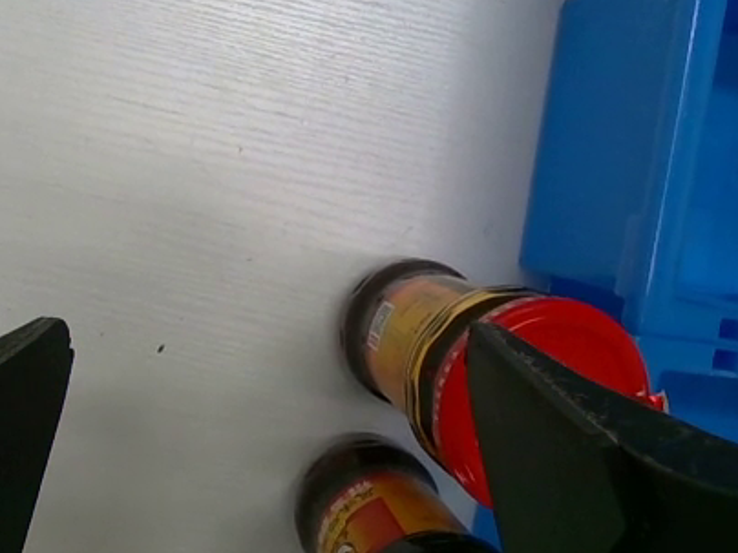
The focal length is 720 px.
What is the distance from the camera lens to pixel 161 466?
0.319 m

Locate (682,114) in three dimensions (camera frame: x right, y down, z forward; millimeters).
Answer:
(100, -53, 241)

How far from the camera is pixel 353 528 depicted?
0.893 ft

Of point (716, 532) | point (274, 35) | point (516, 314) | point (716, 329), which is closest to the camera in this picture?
point (716, 532)

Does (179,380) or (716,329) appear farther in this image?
(179,380)

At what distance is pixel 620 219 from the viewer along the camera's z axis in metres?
0.273

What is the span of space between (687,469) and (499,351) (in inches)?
2.10

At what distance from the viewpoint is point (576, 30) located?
32.6cm

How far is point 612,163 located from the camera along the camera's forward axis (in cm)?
28.1

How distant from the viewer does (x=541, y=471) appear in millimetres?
108

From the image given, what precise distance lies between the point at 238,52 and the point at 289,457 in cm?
18.5

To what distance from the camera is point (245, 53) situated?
1.007 ft

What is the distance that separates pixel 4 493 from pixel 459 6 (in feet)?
0.944

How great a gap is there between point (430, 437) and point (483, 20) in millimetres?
206

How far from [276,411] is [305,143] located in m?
0.123

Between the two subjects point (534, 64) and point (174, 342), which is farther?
point (534, 64)

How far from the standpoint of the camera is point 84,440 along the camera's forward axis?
0.308m

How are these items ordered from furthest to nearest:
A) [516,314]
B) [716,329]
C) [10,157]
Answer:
[10,157], [716,329], [516,314]

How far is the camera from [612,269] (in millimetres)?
273

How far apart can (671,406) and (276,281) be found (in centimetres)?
21.2

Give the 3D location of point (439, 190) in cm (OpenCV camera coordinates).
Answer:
(3.2, -4.0, 33.8)

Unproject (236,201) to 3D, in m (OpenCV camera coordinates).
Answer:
(-0.059, -0.033, 0.314)

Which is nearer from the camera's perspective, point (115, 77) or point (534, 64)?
point (115, 77)
